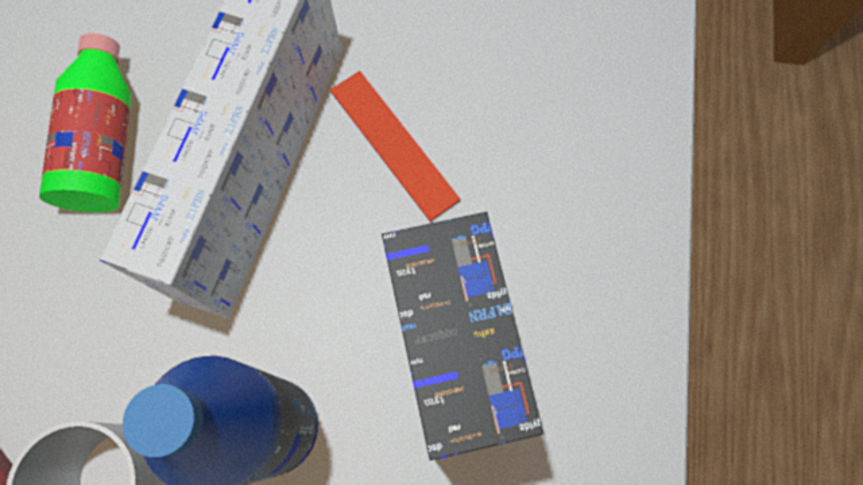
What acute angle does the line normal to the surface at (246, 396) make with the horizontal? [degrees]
26 deg
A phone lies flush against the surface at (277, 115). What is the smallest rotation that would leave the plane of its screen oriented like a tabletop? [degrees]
90 deg
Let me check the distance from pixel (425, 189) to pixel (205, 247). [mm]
181 mm
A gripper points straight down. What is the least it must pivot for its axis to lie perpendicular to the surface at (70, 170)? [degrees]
9 deg
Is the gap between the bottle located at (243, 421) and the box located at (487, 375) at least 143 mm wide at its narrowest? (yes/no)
no
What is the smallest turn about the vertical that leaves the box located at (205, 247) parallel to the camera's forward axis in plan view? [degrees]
18 deg
